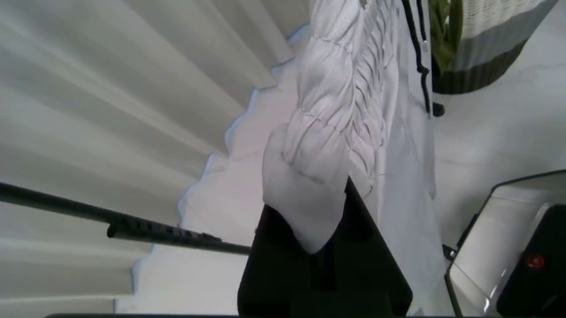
Comparing pixel (109, 56) with pixel (193, 79), the nearer to the camera is pixel (109, 56).
Pixel (522, 226) is at a depth of 626 mm.
The distance of pixel (193, 79) from pixel (199, 97) is about 93 mm.
